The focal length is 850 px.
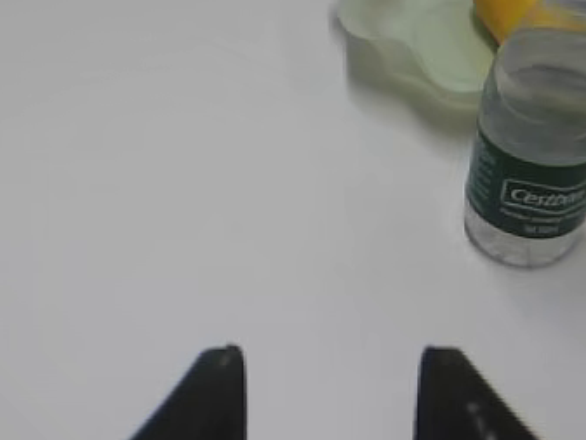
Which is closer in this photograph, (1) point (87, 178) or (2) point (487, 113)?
(2) point (487, 113)

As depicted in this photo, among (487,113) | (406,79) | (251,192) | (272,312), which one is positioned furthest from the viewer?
(406,79)

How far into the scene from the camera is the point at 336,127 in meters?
0.508

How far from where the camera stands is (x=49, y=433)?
38.4 centimetres

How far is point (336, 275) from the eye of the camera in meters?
0.438

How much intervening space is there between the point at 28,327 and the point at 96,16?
0.824 ft

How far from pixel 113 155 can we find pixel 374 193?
0.152m

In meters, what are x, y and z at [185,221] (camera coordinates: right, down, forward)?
(-0.058, 0.001, 0.463)

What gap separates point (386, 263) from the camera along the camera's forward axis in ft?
1.451

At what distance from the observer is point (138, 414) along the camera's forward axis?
390 millimetres

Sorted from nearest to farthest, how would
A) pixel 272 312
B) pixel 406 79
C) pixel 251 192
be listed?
pixel 272 312 → pixel 251 192 → pixel 406 79

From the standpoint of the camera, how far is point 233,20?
0.579 m

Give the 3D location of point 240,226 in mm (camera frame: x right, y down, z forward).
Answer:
(-28, 4, 460)

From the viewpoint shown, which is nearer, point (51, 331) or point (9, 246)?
point (51, 331)

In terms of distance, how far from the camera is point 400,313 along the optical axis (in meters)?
0.422

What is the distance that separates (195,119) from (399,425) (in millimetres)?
227

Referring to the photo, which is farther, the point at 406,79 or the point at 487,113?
the point at 406,79

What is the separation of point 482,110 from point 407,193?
0.092 meters

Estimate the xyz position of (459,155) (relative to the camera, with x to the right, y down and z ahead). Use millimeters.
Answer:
(97, -37, 492)

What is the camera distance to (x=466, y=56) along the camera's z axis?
549 millimetres

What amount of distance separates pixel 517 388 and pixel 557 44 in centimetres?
15.7

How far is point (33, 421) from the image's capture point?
38.9cm

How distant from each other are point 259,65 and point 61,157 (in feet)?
0.455
